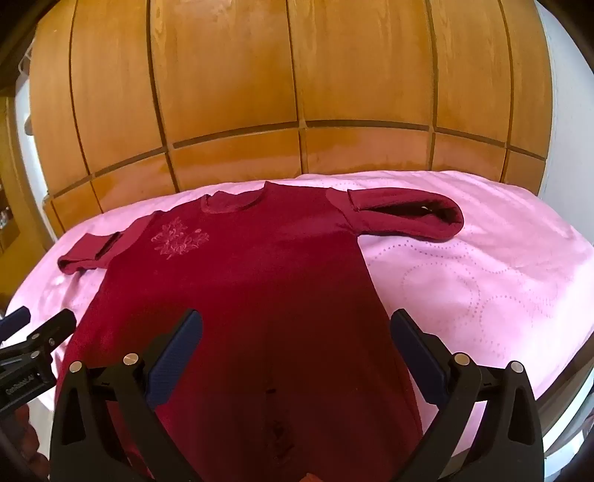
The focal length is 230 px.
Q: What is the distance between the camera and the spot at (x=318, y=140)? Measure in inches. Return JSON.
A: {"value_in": 20.3}
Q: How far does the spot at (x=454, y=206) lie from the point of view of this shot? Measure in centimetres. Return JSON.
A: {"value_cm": 28.5}
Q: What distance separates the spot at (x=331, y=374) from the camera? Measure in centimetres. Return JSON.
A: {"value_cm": 16.5}
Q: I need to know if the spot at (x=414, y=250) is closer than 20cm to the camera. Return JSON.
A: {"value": false}
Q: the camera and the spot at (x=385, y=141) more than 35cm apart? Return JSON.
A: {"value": true}
